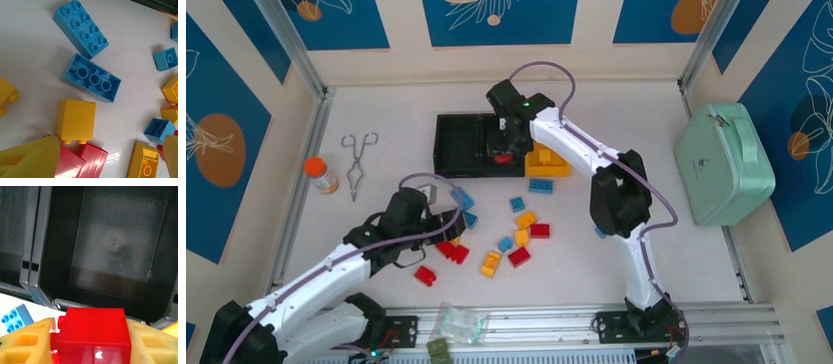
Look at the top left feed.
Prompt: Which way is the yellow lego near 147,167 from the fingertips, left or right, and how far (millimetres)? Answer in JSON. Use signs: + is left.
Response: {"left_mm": -50}

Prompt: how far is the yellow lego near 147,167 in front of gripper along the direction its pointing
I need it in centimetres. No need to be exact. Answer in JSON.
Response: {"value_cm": 6}

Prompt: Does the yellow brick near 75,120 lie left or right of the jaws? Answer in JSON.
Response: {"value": "left"}

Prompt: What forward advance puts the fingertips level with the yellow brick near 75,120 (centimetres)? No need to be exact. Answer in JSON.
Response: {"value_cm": 4}

